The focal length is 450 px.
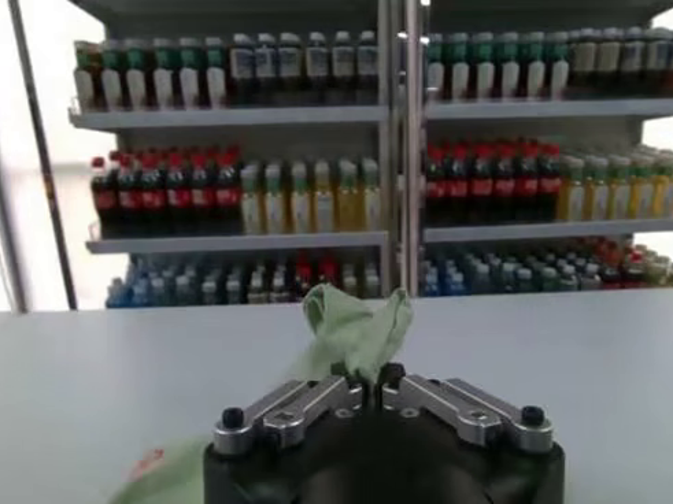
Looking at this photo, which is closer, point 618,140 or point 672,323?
point 672,323

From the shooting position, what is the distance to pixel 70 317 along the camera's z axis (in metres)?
0.622

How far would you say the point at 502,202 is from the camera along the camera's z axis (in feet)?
4.463

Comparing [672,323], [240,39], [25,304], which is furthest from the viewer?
[25,304]

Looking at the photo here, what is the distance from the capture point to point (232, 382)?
18.08 inches

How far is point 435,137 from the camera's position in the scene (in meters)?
1.591

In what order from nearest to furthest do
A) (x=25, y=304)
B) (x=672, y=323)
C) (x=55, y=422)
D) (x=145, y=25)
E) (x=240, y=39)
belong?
1. (x=55, y=422)
2. (x=672, y=323)
3. (x=240, y=39)
4. (x=145, y=25)
5. (x=25, y=304)

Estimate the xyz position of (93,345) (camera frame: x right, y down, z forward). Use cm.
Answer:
(-29.1, 11.2, 53.9)

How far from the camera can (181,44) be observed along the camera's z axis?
123.9cm

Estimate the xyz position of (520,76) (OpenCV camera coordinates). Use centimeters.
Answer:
(53.5, -51.2, 131.3)

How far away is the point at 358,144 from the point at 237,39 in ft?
1.797

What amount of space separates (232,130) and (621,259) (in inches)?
53.30

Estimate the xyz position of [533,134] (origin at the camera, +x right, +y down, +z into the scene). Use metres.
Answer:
(0.716, -0.424, 1.634)

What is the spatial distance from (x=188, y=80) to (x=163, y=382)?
3.347 ft

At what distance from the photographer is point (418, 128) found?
3.845ft

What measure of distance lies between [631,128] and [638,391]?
1.580m

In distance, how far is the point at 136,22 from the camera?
1487mm

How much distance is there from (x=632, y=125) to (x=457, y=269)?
2.868 ft

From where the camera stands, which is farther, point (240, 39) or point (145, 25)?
point (145, 25)

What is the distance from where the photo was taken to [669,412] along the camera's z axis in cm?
39.5

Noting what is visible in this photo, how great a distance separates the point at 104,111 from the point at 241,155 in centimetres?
44.8

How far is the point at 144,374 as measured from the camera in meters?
0.477

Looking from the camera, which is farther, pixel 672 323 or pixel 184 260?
pixel 184 260
